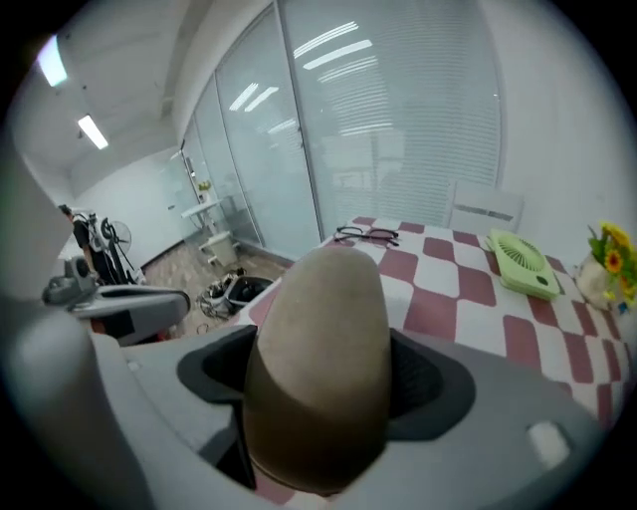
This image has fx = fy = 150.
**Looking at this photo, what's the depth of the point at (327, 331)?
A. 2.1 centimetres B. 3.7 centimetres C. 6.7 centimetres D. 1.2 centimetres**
C

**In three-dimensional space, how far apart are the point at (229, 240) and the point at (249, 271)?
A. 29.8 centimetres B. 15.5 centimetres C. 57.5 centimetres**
C

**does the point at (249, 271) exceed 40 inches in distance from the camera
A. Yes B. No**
A

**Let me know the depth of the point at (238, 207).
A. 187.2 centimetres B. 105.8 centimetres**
A

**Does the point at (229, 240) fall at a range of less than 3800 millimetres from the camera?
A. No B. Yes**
B

